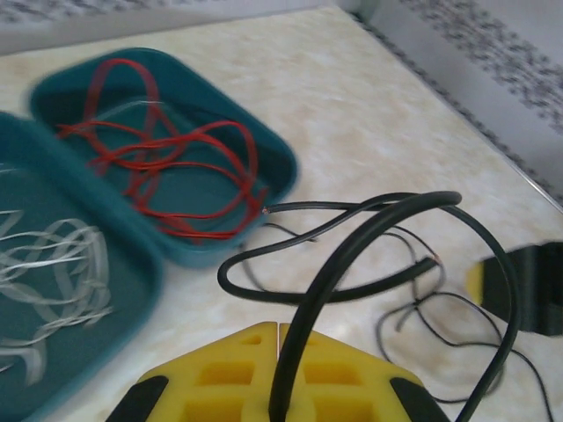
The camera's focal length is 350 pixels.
- What is the distance between the camera and the open teal case @ (x=221, y=251)? (in inches)
- 10.8 inches.
- How much distance separates the camera from the point at (x=458, y=278)? (in inches)
- 15.5 inches.
- Measure the straight-line distance from the open teal case @ (x=221, y=251) to the point at (x=272, y=192). (in inches)
- 5.0 inches.
